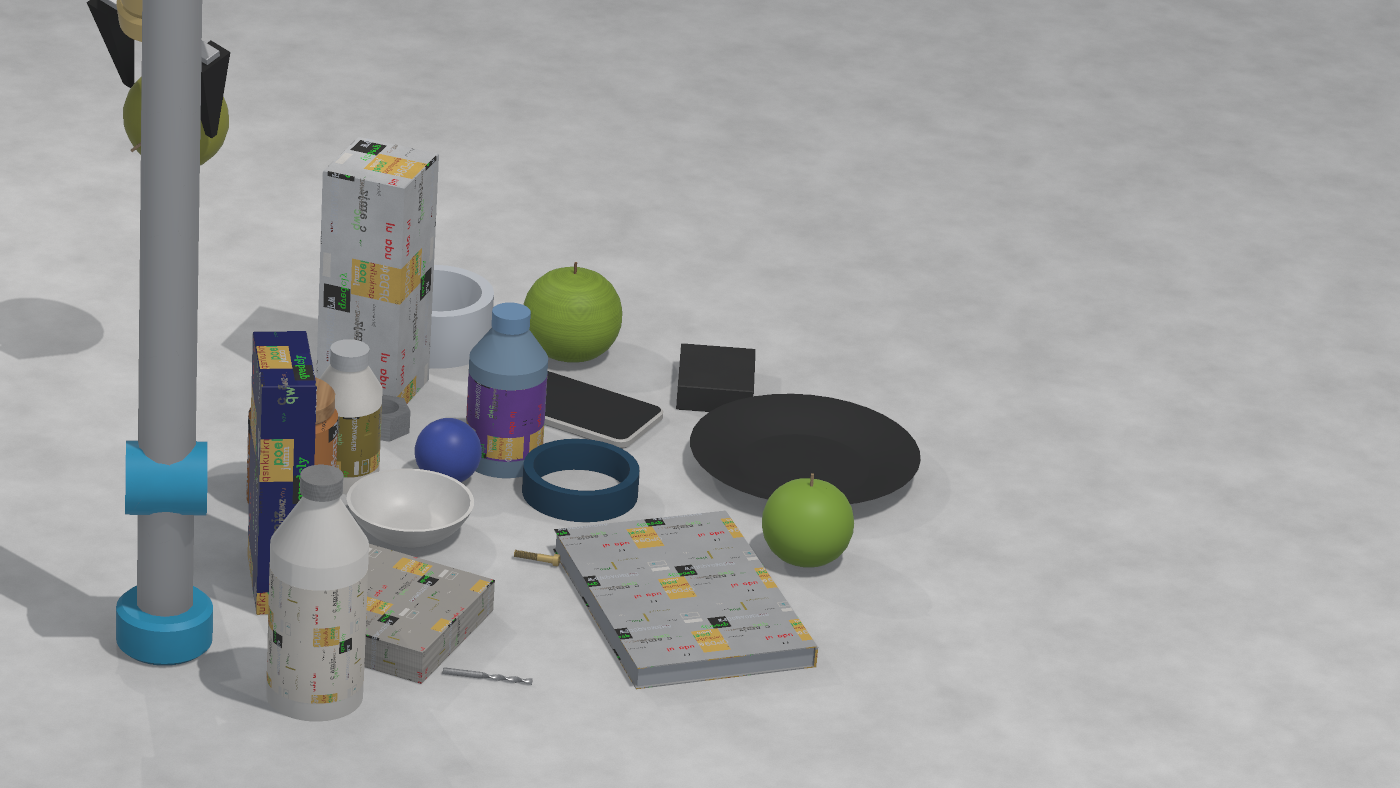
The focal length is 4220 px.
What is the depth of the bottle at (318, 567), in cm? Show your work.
Actual size ≈ 18.9 cm
Endpoints: (313, 720), (322, 465)
Size in the image = sqrt((322 - 313)^2 + (720 - 465)^2) = 255 px
Distance from the camera = focal length * actual size / size in the image = 4220 * 18.9 / 255 = 312.8 cm
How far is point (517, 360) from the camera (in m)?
3.296
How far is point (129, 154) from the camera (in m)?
3.814
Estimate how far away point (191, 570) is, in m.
3.049
